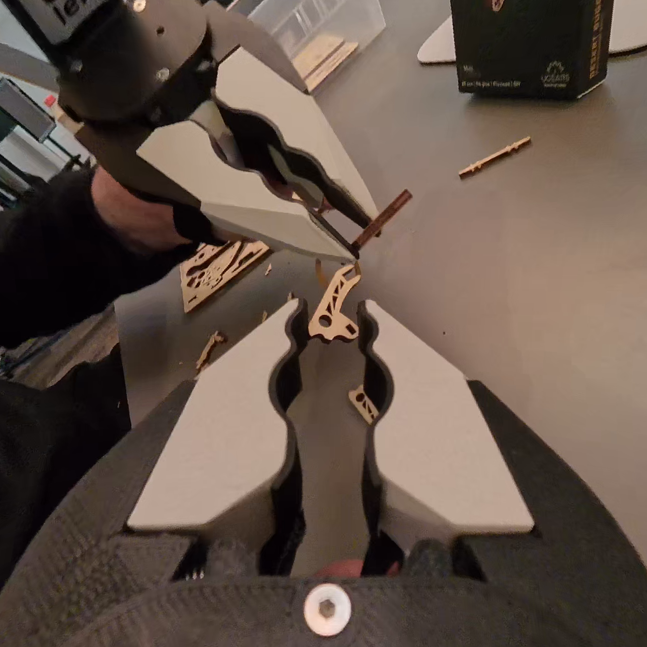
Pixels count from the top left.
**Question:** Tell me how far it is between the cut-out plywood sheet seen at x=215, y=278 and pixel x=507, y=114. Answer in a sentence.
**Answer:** I'd say 25.4 cm.

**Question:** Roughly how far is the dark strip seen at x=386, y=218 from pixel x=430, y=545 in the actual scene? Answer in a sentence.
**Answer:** My estimate is 10.8 cm.

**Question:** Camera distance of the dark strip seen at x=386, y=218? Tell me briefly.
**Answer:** 13.9 cm.

